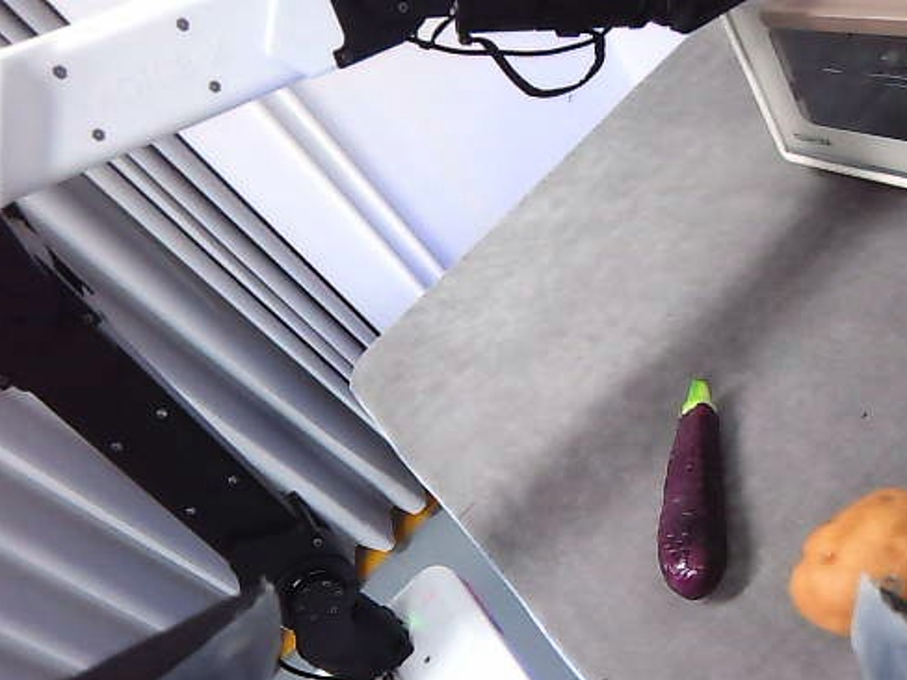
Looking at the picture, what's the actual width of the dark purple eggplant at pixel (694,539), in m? I'd put it at 0.039 m.
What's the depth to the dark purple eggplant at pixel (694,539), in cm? Roughly 52.7 cm.
